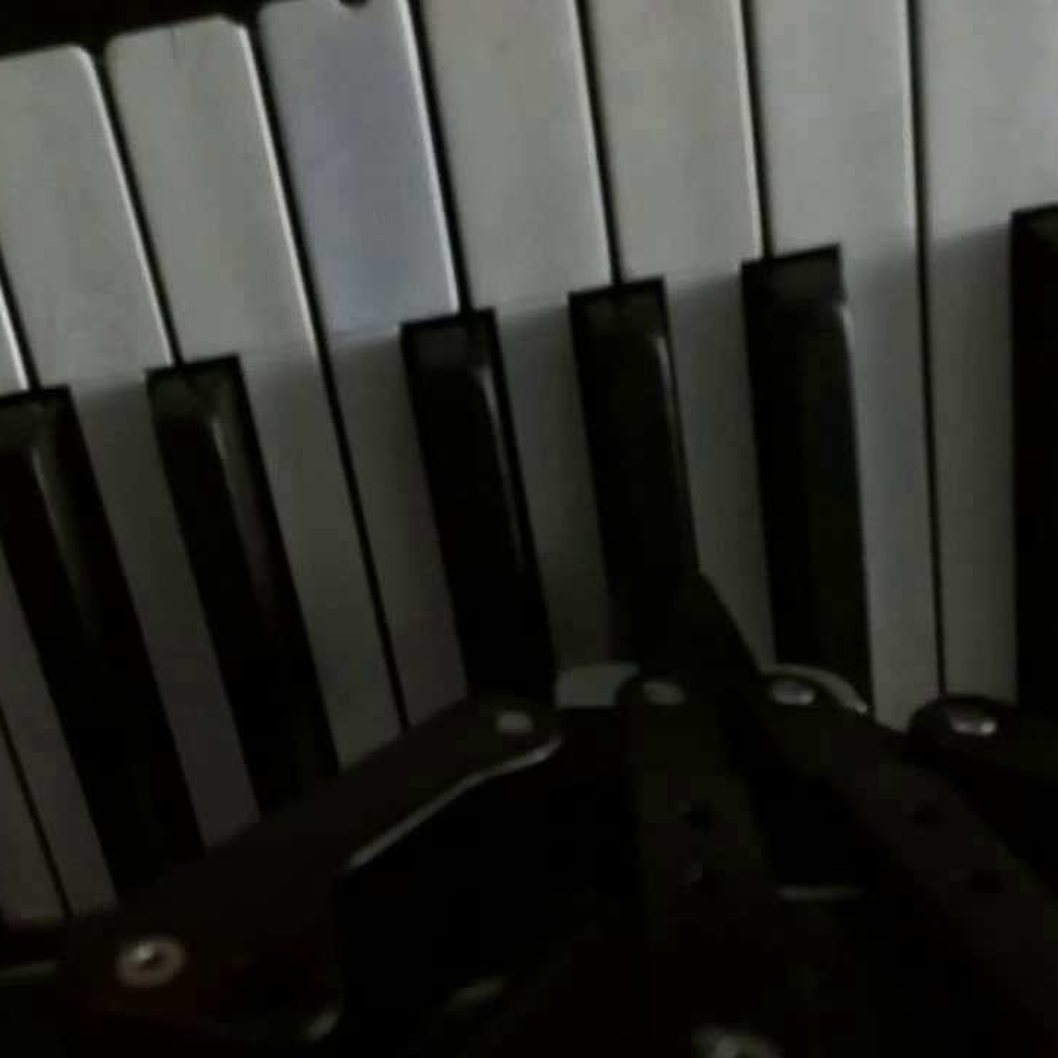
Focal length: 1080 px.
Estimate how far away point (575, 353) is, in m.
0.172
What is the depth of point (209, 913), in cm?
9.1
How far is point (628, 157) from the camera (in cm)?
16.3
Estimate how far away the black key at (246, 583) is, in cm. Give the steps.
Real span ≈ 1.5 cm
Edge pixels: (200, 595), (290, 572)
Apparent span = √((290 - 200)² + (595 - 572)²) = 93 px
Distance = focal length × real span / apparent span = 1080 × 1.5 / 93 = 17.4 cm
